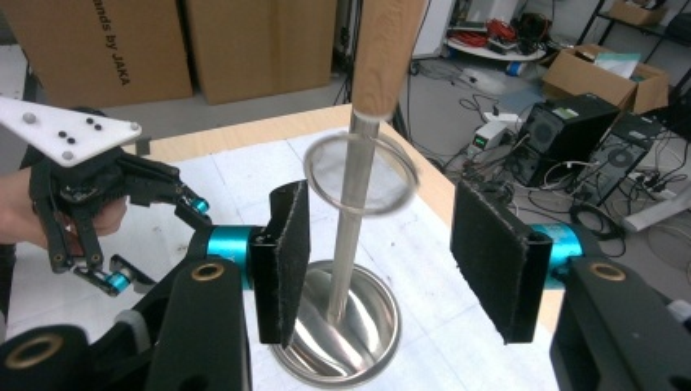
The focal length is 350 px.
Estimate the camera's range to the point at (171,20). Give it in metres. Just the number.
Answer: 1.68
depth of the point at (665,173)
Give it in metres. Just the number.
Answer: 1.85
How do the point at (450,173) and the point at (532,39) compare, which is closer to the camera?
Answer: point at (450,173)
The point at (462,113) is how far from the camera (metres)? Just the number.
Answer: 2.18
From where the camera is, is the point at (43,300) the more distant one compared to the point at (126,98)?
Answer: no
